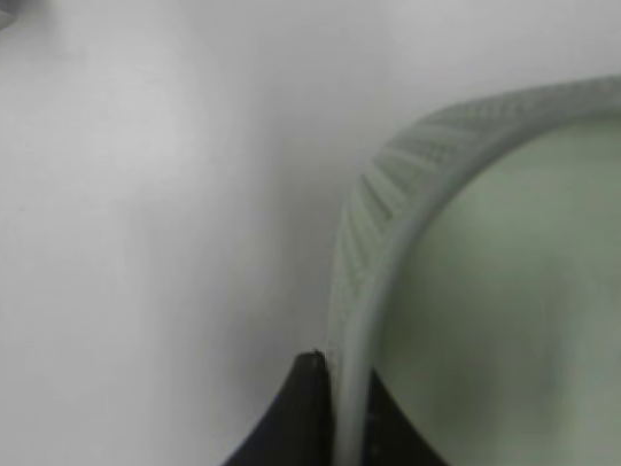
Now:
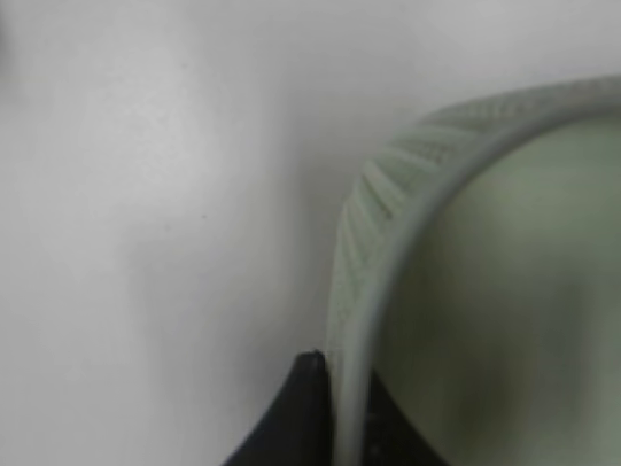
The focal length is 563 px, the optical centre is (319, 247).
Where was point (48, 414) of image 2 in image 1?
[77, 333]
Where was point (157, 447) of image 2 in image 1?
[171, 362]
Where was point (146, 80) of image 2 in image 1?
[167, 42]
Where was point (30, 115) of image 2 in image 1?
[67, 69]
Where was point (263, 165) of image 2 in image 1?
[265, 117]
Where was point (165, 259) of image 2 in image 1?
[181, 198]
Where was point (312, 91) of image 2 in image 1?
[307, 54]
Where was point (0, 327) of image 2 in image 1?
[37, 255]
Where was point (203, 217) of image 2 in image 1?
[213, 161]
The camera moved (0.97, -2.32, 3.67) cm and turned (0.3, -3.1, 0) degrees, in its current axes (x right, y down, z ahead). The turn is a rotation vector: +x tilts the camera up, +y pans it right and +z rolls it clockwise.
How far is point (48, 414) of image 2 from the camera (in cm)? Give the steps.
In image 1: (77, 333)
Lens distortion: small
With the camera's turn undone = (77, 333) rotated by (-0.3, 3.1, 0) degrees = (112, 334)
Shift in y = 334 − 414 = -80 px
Pixels from centre = 334 − 247 = 87 px
Depth = (focal length × move down − pixels from centre × move ahead) ÷ shift = (563 × (-2.32) − 87 × 3.67) ÷ (-80) = (-1306.16 − 319.29) ÷ (-80) = -1625.45 ÷ (-80) = 20.3 cm
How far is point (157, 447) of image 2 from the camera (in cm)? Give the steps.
In image 1: (171, 362)
Lens distortion: small
With the camera's turn undone = (171, 362) rotated by (-0.3, 3.1, 0) degrees = (203, 364)
Shift in y = 364 − 447 = -83 px
Pixels from centre = 364 − 247 = 117 px
Depth = (focal length × move down − pixels from centre × move ahead) ÷ shift = (563 × (-2.32) − 117 × 3.67) ÷ (-83) = (-1306.16 − 429.39) ÷ (-83) = -1735.55 ÷ (-83) = 20.9 cm
